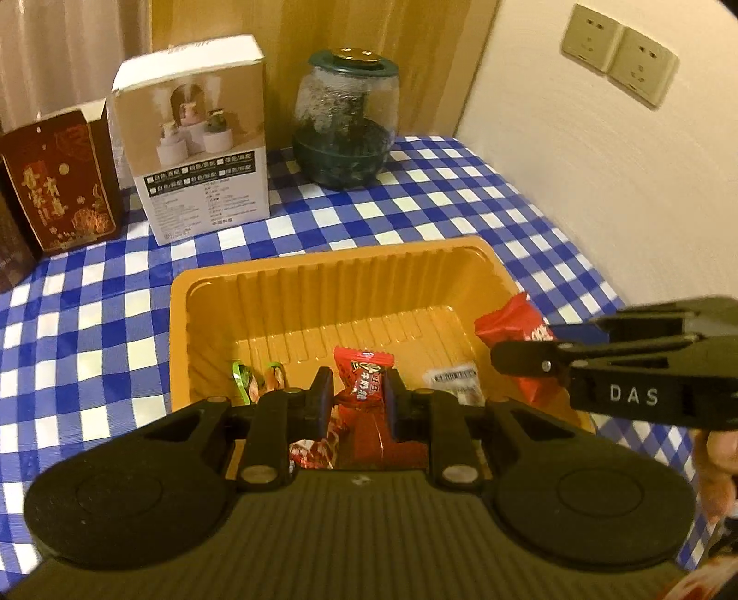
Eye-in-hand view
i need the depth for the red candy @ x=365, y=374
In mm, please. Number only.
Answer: 158
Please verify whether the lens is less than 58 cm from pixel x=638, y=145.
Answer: Yes
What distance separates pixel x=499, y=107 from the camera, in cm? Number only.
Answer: 50
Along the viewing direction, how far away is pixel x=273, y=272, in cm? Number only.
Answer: 25
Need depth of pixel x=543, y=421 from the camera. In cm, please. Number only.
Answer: 8
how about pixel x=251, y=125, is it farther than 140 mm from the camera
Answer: Yes
